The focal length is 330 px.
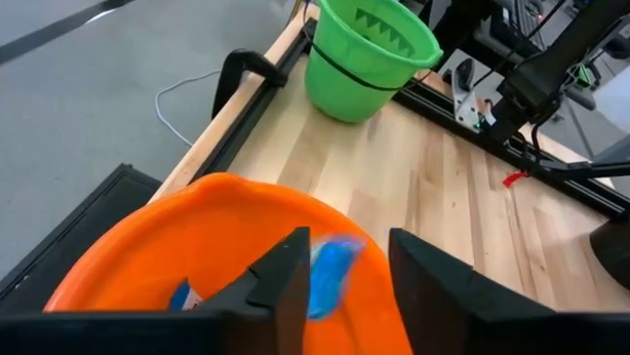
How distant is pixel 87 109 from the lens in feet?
4.29

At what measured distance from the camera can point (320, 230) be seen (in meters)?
0.20

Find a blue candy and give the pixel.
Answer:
(330, 275)

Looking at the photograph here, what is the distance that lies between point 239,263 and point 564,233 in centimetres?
55.2

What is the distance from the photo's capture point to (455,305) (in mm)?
65

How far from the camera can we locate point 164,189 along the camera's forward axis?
305 mm

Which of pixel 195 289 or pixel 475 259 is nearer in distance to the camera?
pixel 195 289

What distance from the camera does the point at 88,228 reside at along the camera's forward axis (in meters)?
0.59

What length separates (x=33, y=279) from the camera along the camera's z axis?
51.7cm

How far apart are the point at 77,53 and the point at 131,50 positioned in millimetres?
219

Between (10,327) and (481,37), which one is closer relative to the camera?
(10,327)

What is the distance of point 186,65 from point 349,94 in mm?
1497

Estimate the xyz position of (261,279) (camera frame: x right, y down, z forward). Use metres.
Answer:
(-0.011, 0.021, 0.069)

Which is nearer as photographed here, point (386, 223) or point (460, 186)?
point (386, 223)

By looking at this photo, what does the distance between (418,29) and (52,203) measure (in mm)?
1176

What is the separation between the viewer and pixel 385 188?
42.9cm

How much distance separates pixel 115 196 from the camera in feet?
2.11

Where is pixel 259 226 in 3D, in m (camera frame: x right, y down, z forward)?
(-0.034, 0.030, 0.202)
